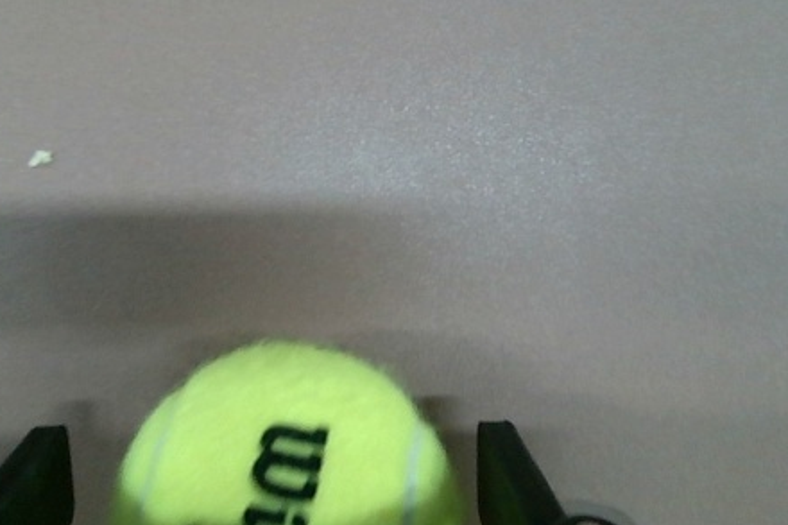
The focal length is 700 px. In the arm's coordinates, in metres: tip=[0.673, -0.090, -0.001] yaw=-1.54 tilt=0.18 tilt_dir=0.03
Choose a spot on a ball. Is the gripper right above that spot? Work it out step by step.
Ball: at (283, 499)
Going straight down, the gripper lands at: (275, 441)
Offset right in the image ≈ 0.004 m
Offset up in the image ≈ 0.002 m
Image right, in the arm's axes = (cos(yaw), sin(yaw)) = (cos(-1.54), sin(-1.54)) = (0.031, -1.000)
Image up, in the arm's axes = (-sin(yaw), cos(yaw)) = (1.000, 0.031)
Move = offset right × image right + offset up × image up = 0.004 × (0.031, -1.000) + 0.002 × (1.000, 0.031) = (0.002, -0.004) m
New position = tip + move = (0.673, -0.090) + (0.002, -0.004) = (0.675, -0.094) m
Distance to move = √(0.002² + (-0.004)²) = 0.004 m
Lined up (within 0.02 m)? 0.004 < 0.02, so yes
